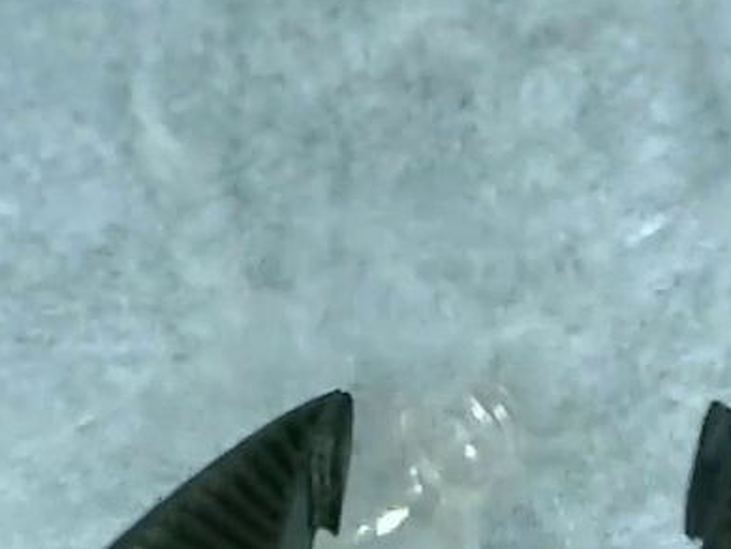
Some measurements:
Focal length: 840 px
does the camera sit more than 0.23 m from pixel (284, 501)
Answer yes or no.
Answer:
No.
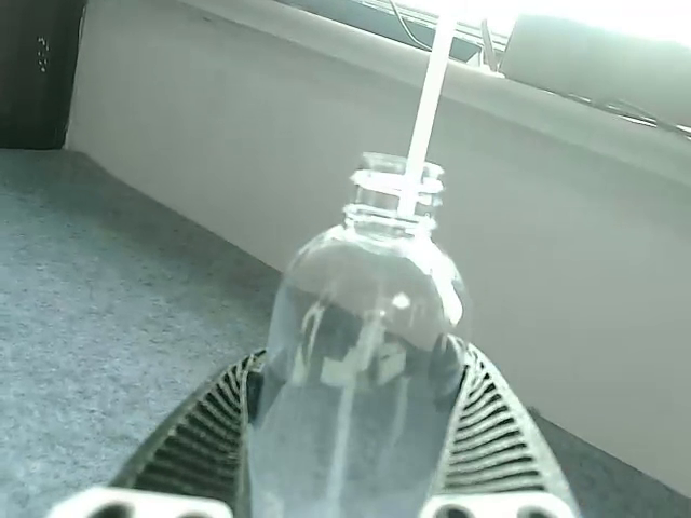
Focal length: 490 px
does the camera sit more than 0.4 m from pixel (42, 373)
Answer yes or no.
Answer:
No.
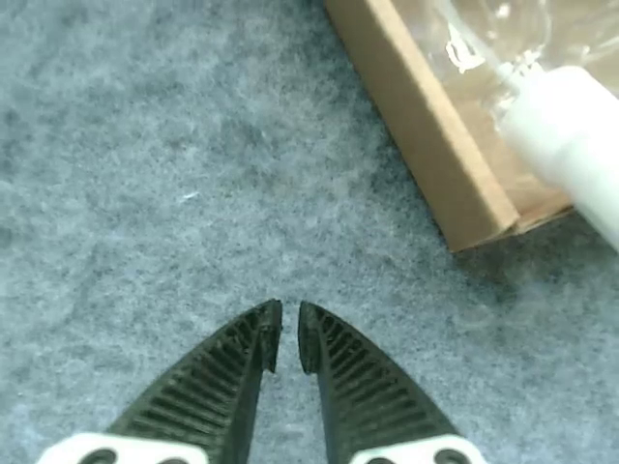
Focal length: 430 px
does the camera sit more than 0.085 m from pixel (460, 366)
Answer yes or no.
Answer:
Yes.
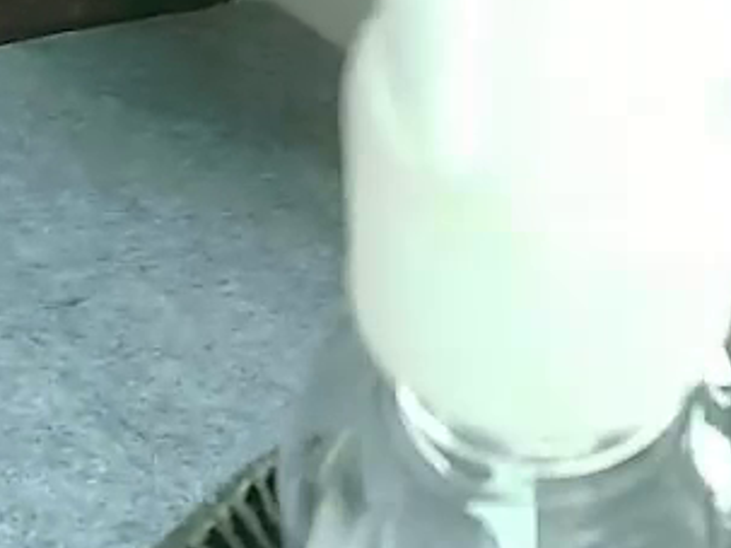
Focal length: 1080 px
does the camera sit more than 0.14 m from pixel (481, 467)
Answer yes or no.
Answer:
No.
